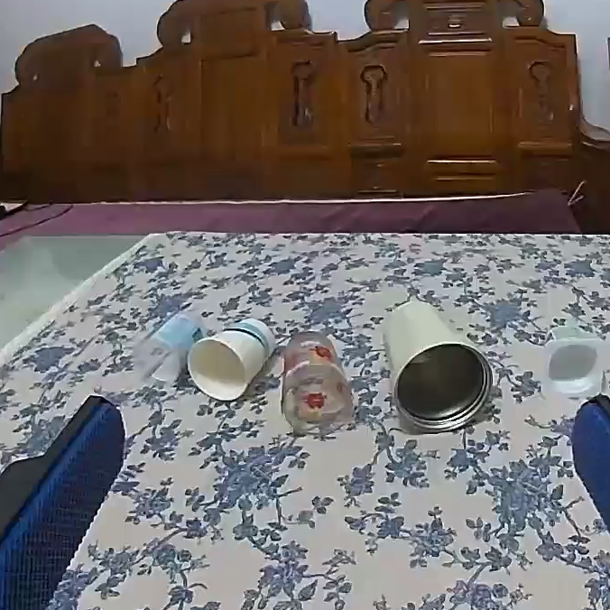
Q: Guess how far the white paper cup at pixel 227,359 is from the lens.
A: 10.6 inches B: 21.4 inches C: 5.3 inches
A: B
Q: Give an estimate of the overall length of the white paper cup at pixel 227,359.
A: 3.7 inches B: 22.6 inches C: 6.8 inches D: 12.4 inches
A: A
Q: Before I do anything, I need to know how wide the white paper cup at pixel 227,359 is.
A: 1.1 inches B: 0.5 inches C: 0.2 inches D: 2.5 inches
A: D
